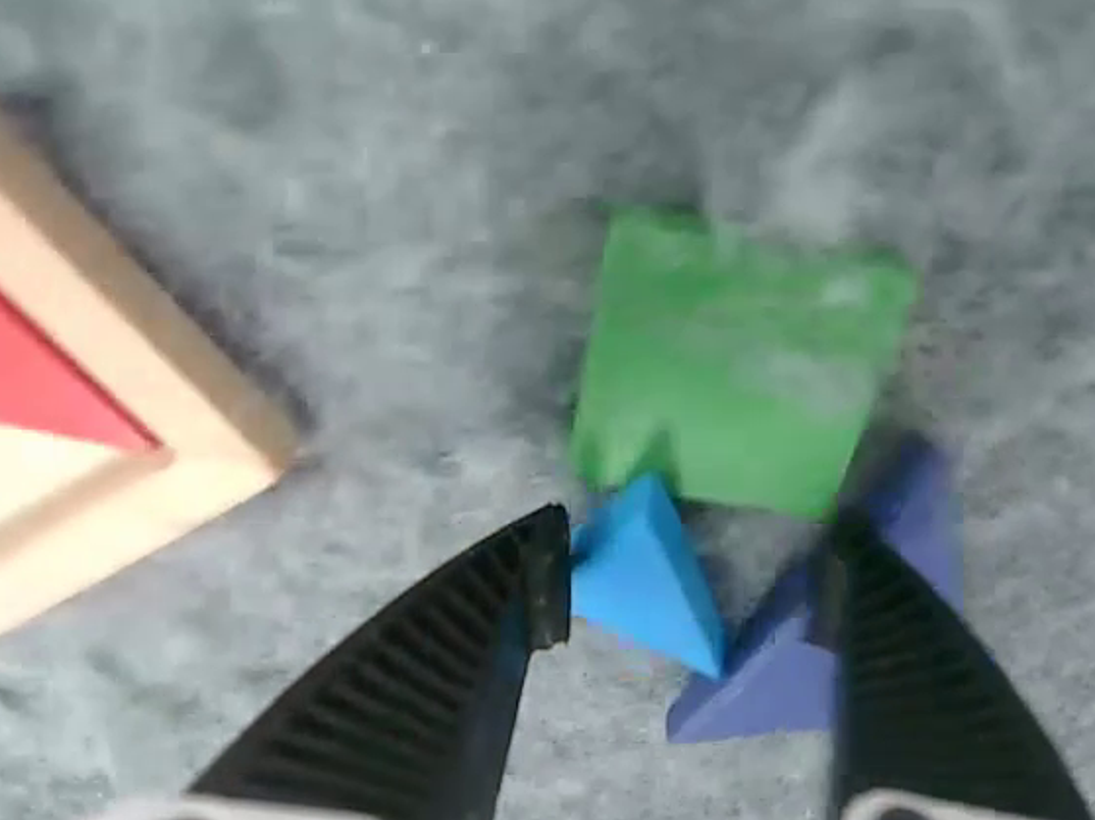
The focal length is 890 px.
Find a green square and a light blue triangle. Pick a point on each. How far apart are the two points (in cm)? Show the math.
Green square: pixel (746, 371), depth ~ 11.3 cm
Light blue triangle: pixel (642, 579), depth ~ 12.3 cm
Offset across the image ~ 3.1 cm
Depth offset = 12.3 - 11.3 = 1.0 cm
Total distance = sqrt(offset across the image**2 + depth offset**2) = sqrt(3.1**2 + 1.0**2) = 3.3 cm
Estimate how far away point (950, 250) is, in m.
0.108
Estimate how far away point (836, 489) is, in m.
0.122
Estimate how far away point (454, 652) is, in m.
0.097
